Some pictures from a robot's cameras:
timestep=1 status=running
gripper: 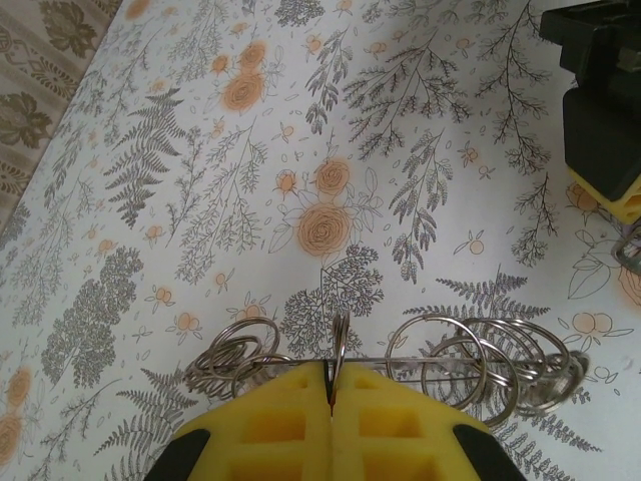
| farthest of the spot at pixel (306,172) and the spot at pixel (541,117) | the spot at pixel (306,172) |
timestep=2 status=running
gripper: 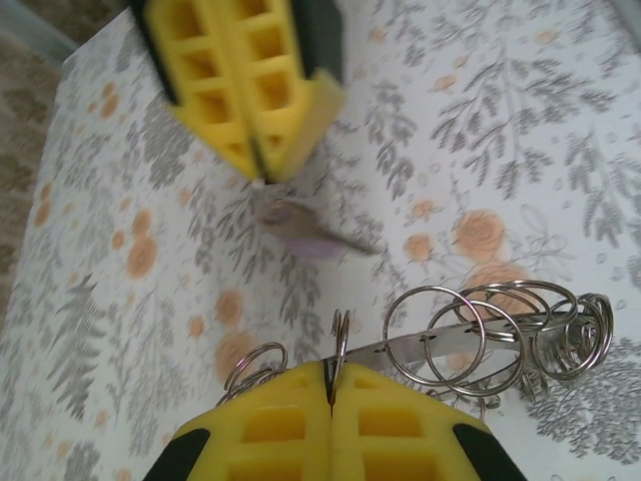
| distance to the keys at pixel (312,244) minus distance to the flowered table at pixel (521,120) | 49 mm |
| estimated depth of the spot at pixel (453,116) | 271 mm |
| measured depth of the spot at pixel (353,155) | 305 mm |
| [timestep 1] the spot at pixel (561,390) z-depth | 193 mm |
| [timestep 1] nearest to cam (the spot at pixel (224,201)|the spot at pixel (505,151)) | the spot at pixel (505,151) |
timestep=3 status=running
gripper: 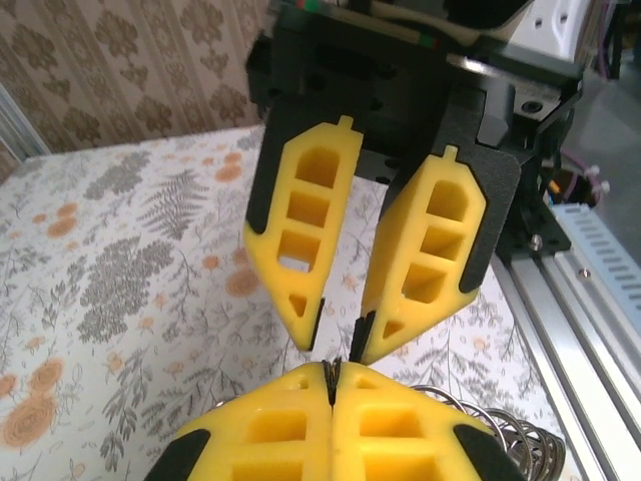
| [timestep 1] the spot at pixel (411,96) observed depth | 290 mm |
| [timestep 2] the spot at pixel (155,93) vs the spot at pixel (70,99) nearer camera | the spot at pixel (155,93) |
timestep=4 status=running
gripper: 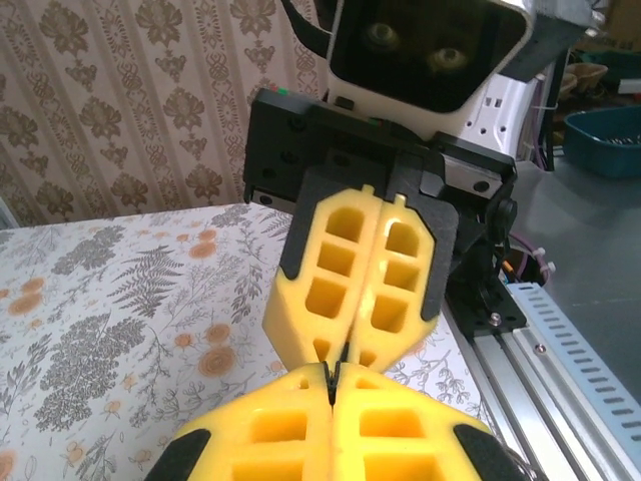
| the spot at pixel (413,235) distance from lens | 125 mm |
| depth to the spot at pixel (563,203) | 613 mm |
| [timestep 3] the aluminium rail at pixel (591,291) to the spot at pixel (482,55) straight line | 328 mm |
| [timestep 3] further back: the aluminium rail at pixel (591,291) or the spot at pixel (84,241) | the spot at pixel (84,241) |
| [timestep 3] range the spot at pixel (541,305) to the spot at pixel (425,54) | 316 mm |
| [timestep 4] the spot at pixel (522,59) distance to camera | 101 mm |
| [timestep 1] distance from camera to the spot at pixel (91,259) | 365 mm |
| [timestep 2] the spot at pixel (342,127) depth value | 320 mm |
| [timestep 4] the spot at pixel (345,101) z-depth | 145 mm |
